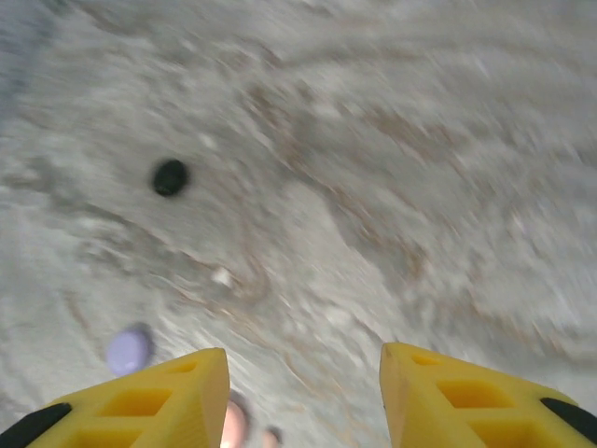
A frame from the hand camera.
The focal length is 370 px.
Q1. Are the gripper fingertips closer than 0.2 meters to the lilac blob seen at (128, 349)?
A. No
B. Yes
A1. A

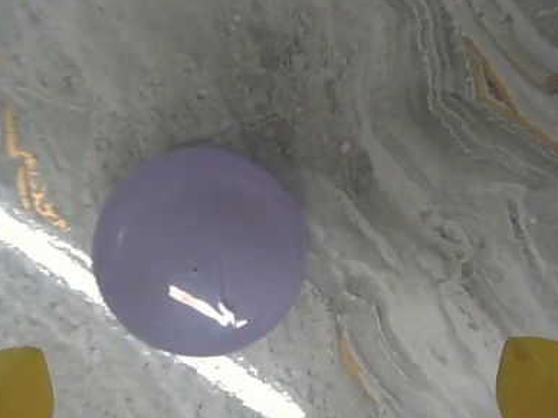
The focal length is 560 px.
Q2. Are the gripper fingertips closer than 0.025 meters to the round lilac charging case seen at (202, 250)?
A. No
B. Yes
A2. A

